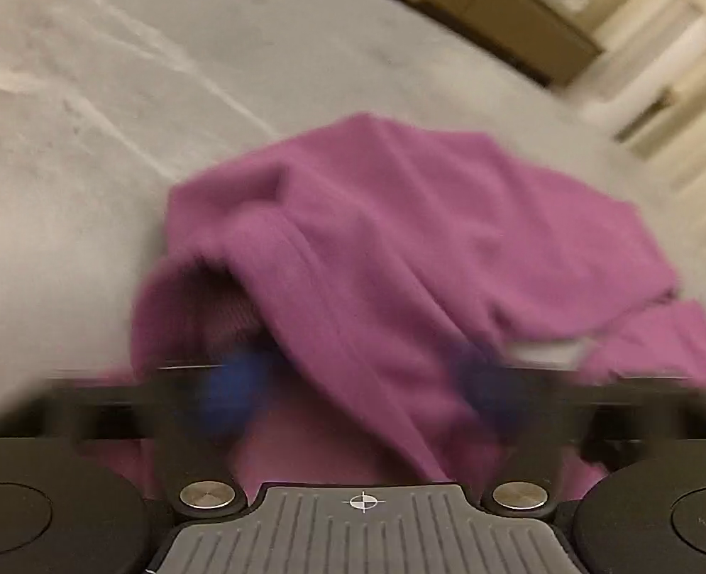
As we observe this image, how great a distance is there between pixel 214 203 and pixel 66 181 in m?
0.089

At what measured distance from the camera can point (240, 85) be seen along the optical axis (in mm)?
340

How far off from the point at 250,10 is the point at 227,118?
5.83 inches

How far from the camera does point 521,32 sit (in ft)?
5.542

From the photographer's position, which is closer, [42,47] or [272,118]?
[42,47]

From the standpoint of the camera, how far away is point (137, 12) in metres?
0.315

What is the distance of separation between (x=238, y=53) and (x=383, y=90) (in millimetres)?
144

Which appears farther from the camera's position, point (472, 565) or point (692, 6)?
point (692, 6)

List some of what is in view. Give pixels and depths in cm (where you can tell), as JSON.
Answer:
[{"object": "purple garment", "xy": [400, 242]}, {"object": "grey marble table", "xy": [3, 57], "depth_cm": 23.4}]

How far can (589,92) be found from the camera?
1957mm

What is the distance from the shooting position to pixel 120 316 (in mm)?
218

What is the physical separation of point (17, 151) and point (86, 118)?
47 mm

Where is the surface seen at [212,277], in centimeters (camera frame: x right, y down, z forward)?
(-4.5, -0.3, 16.5)

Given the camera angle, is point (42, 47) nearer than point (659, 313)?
Yes

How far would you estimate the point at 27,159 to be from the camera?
0.725 feet

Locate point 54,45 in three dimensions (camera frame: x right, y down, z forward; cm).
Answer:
(-18.4, -14.0, 26.0)

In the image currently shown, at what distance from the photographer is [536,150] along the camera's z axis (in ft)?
1.904

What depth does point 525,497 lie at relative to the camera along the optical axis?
0.067 meters
